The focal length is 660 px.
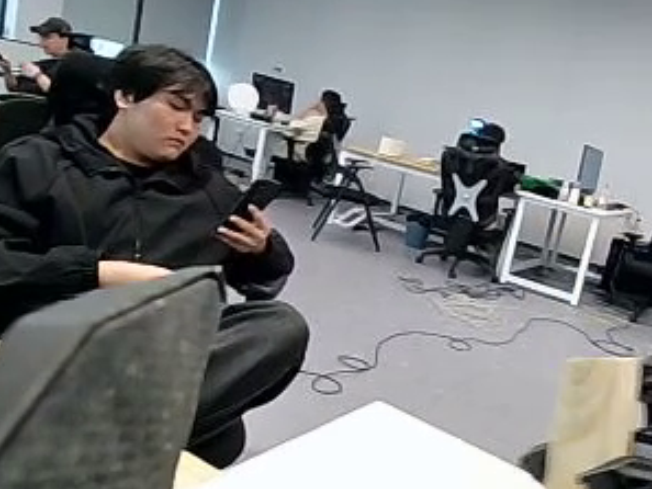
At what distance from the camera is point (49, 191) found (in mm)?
1307

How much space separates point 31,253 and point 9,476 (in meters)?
1.303

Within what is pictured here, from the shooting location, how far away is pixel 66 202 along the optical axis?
130.3 cm

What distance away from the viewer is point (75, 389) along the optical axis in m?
0.066

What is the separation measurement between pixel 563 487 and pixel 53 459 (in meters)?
0.317

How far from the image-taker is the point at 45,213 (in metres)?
1.305

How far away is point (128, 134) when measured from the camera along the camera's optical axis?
4.631 feet

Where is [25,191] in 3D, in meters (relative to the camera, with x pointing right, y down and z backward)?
(-0.535, -0.097, -1.302)

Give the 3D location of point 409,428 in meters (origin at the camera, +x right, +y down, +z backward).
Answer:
(0.104, 0.226, -0.813)

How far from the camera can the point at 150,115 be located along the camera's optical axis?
1400mm

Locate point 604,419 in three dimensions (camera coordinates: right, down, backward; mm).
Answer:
(133, 85, -305)

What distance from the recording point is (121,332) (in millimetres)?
74

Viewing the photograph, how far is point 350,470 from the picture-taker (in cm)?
70.4

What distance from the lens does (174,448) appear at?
0.087 m
